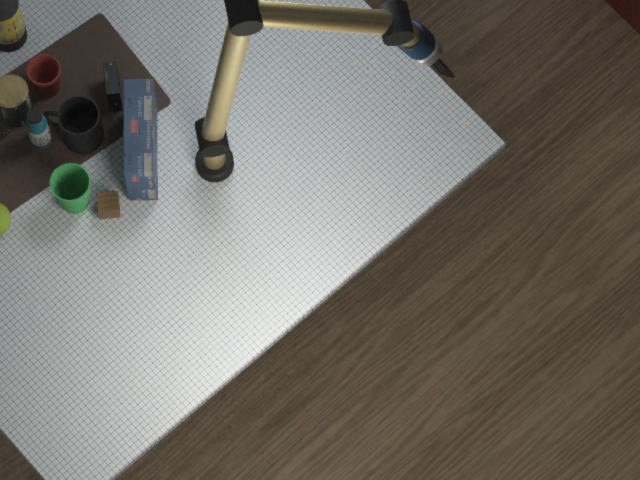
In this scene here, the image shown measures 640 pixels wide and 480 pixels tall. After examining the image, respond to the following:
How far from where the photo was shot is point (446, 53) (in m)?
5.612

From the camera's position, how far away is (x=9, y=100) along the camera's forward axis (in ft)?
14.860

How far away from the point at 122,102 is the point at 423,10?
124.2 centimetres

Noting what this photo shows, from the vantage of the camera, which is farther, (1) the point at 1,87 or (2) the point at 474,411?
(2) the point at 474,411

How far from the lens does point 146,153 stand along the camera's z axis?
4440 mm

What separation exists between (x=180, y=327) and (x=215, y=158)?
13.66 inches

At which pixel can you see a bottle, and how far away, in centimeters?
[38,129], 452.2 centimeters

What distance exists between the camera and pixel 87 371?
4.455m

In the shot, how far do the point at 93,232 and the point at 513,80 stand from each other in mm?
1451

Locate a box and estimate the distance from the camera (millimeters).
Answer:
(112,86), 4561 millimeters

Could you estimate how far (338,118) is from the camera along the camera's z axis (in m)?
4.643

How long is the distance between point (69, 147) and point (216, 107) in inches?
17.76

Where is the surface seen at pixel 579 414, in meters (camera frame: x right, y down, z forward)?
(0.614, 0.413, 5.299)

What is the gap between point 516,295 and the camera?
17.709ft

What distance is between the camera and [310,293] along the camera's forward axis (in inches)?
177.70

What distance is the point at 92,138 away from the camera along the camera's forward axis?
455.1cm

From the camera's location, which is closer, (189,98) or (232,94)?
(232,94)

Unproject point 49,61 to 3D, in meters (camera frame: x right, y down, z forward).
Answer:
(-0.556, -0.367, 4.604)
